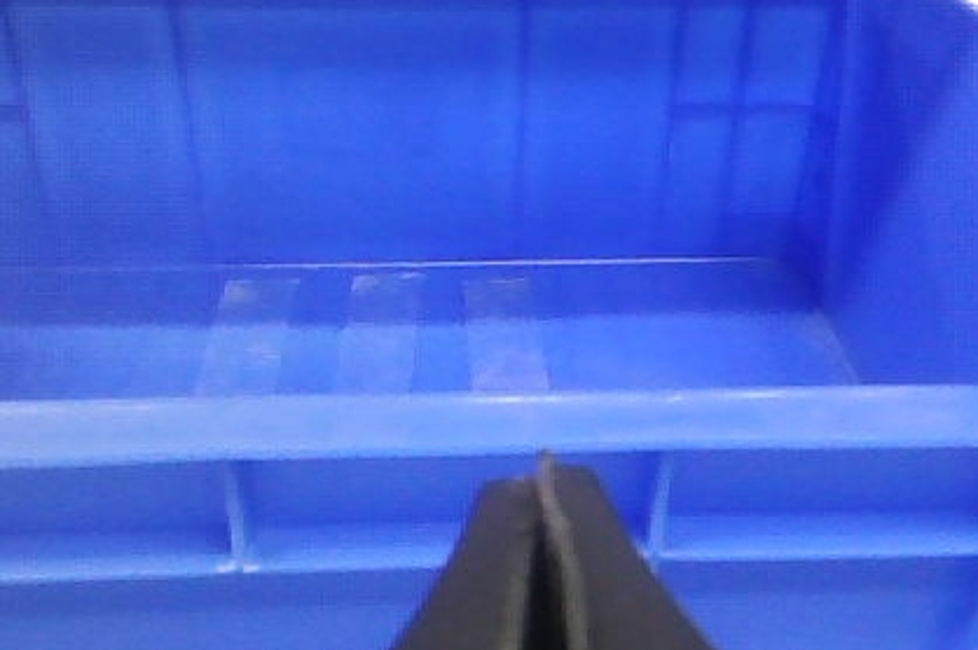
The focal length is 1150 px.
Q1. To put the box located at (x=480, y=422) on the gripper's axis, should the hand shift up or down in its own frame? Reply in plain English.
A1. In the gripper's frame, the vertical direction toward the box located at (x=480, y=422) is down.

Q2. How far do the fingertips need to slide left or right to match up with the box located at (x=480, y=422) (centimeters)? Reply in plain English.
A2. Measured left/right from the fingertips, the box located at (x=480, y=422) sits 1 cm left.

